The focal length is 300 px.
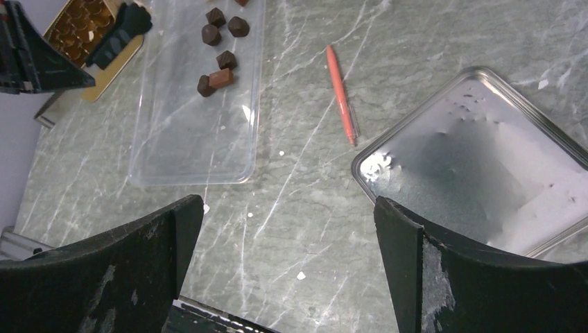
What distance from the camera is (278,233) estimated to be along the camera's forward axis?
15.41 inches

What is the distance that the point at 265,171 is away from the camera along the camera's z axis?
0.416 meters

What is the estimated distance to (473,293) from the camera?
0.214ft

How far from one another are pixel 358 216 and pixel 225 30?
1.211 ft

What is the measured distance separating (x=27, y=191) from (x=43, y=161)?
2.95 inches

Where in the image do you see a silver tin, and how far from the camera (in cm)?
(478, 159), 31.4 cm

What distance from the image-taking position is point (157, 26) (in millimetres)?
568

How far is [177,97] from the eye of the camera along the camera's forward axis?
51.1cm

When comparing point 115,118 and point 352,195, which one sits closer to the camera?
point 352,195

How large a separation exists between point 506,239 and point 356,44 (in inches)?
11.18

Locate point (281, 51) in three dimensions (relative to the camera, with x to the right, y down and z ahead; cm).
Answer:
(-2.6, -16.6, 44.1)

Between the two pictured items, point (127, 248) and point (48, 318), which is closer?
point (48, 318)

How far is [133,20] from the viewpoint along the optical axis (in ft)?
1.483

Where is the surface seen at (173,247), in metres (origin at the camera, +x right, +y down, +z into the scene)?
(-0.049, 0.032, 0.115)

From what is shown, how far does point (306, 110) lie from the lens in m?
0.407

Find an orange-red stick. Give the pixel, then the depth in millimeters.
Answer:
(341, 94), 381 millimeters

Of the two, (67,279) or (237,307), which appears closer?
(67,279)

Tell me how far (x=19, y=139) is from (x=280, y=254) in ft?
2.221

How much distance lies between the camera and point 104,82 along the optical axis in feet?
1.934
